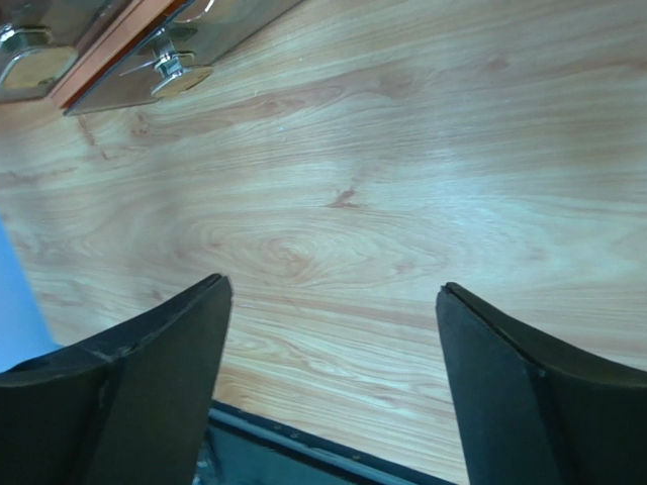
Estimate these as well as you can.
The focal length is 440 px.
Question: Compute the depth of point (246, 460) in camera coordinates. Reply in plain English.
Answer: It's about 44.9 centimetres away.

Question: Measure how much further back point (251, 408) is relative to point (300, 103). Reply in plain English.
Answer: Around 15.7 centimetres deeper.

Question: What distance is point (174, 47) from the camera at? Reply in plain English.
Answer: Around 22.7 centimetres.

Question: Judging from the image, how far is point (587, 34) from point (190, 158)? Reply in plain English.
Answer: Just about 26.3 centimetres.

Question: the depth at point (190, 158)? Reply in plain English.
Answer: It's about 33.1 centimetres away.

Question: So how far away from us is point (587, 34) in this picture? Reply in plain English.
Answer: 16.5 centimetres.

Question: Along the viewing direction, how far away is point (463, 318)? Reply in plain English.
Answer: The depth is 11.6 centimetres.

